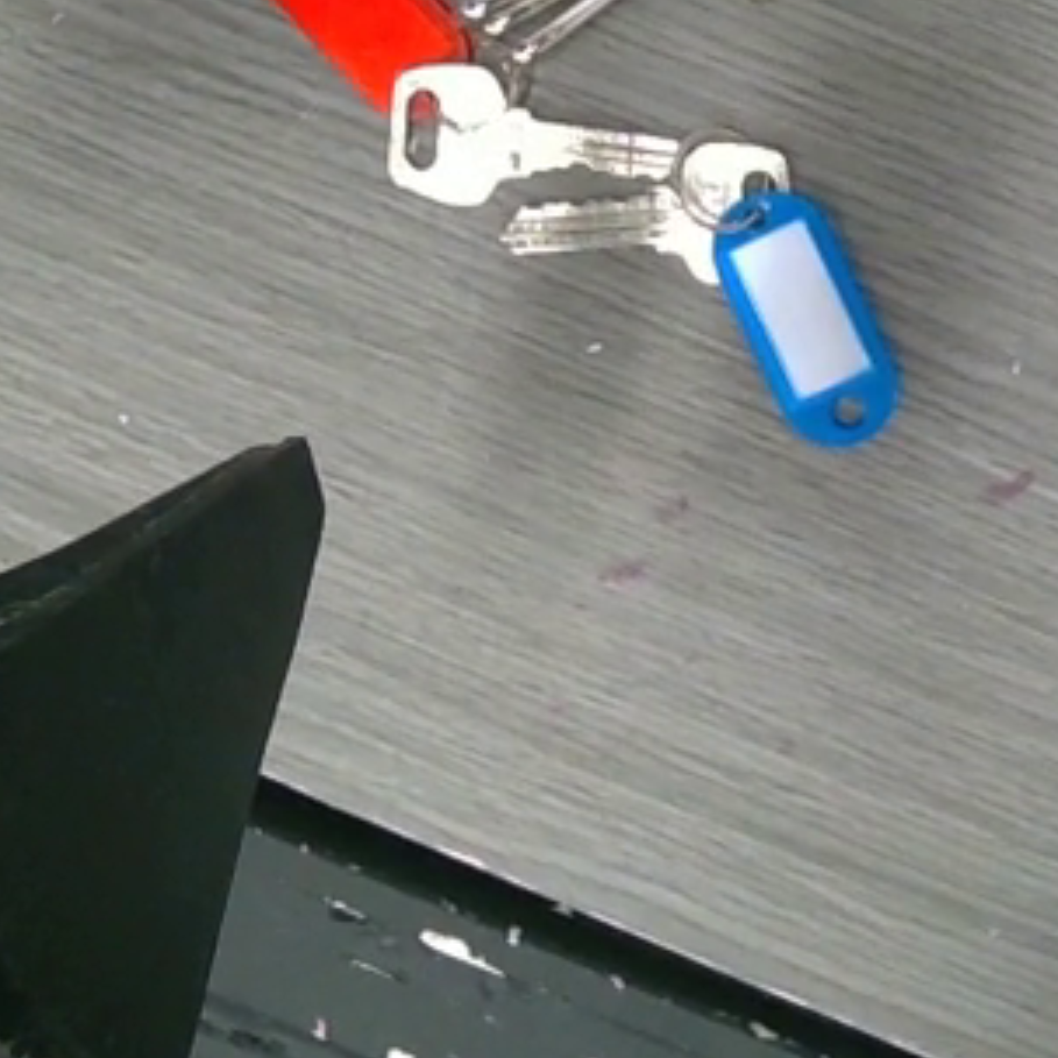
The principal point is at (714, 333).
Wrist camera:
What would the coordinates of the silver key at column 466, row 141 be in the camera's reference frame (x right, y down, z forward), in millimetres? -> (-44, -34, 245)
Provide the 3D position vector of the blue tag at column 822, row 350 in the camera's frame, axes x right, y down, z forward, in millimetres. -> (19, 3, 244)
